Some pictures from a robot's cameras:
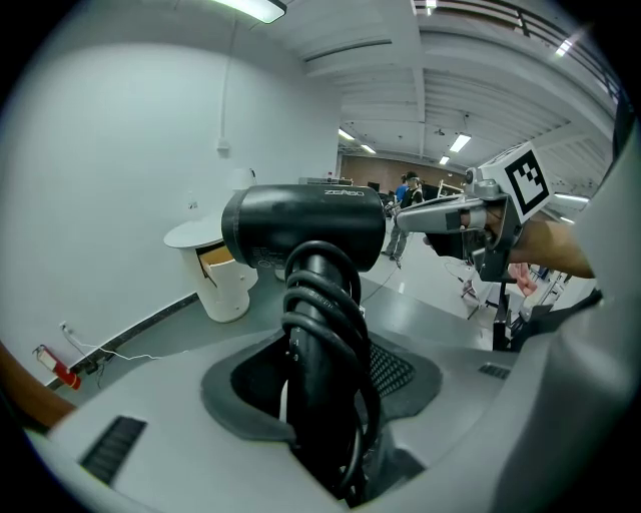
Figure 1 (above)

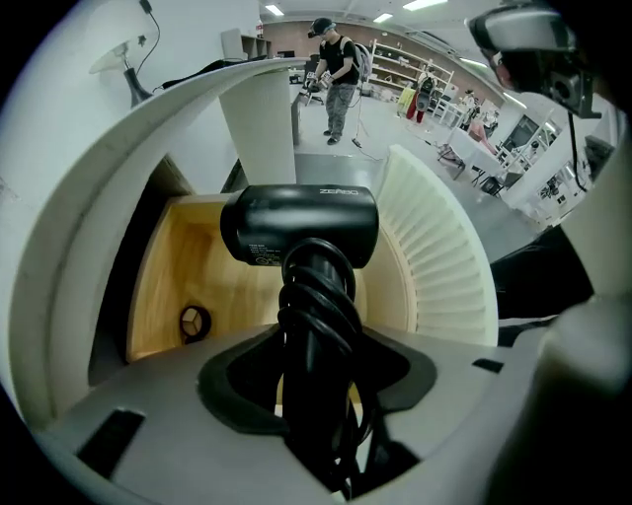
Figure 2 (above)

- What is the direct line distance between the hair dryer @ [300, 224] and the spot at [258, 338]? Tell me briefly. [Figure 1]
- roughly 0.08 m
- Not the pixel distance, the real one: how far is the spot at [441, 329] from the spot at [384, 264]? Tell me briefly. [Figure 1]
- About 1.34 m apart.
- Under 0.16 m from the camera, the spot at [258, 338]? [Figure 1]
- Yes.
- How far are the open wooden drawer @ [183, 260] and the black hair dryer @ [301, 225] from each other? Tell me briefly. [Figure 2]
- My estimate is 0.21 m.
